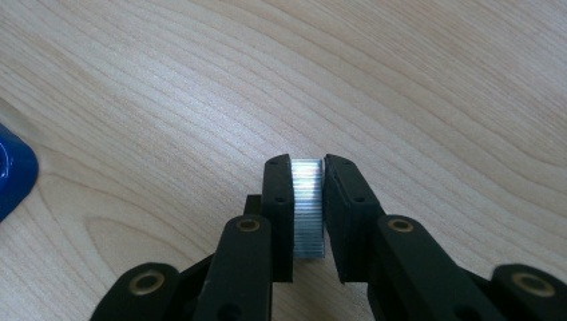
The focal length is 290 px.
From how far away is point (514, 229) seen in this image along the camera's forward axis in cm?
11.1

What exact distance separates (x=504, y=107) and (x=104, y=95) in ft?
0.556

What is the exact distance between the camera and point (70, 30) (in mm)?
129

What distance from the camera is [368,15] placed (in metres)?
0.131

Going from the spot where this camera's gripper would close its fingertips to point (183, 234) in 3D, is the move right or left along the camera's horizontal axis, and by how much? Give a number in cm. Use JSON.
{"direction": "left", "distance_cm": 4.6}

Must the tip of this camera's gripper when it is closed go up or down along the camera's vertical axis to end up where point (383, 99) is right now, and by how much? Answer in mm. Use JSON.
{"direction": "up", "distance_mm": 32}

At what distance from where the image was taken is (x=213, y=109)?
0.397 ft

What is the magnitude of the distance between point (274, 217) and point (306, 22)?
0.315 ft

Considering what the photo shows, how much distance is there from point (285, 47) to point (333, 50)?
21 millimetres

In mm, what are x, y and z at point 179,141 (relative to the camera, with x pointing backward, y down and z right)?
(-118, -8, -42)

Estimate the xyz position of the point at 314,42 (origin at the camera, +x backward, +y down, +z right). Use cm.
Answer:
(-12.8, -5.2, 1.4)

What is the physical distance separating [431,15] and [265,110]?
0.088 metres

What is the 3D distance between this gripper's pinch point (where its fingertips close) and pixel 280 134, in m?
0.021

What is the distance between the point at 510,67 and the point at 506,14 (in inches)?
1.07

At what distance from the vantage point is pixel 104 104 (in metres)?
0.121

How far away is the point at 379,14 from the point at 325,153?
71 mm

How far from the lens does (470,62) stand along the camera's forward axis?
0.127 m

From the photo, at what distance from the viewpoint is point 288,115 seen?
12.1 cm

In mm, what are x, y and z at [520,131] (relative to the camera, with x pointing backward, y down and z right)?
(-120, -12, 99)

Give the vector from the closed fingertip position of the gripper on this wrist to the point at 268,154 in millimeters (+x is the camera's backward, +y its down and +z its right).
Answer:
(-4, -9, -15)

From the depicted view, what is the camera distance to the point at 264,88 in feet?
0.404

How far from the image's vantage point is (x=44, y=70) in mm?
124
